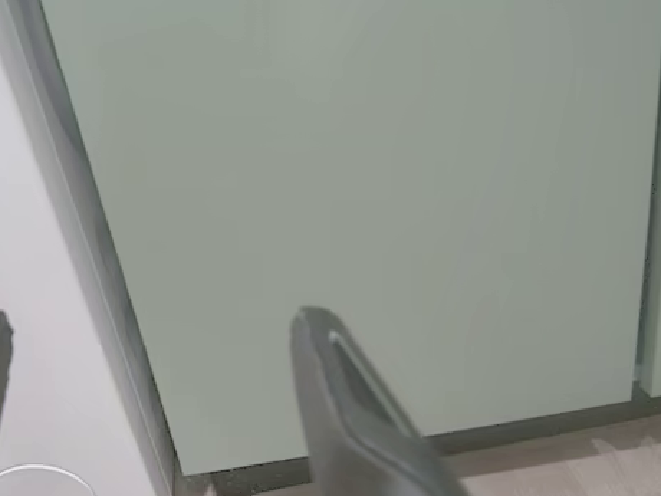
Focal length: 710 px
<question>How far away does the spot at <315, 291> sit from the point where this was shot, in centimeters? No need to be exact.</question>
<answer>61 cm</answer>
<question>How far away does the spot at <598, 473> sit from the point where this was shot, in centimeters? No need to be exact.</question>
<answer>78 cm</answer>
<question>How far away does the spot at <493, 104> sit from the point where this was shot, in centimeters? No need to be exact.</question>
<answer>57 cm</answer>
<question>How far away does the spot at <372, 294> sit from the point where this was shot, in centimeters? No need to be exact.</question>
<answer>63 cm</answer>
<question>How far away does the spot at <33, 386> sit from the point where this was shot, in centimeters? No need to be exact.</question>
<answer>58 cm</answer>
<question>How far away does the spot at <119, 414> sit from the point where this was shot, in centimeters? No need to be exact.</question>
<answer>62 cm</answer>
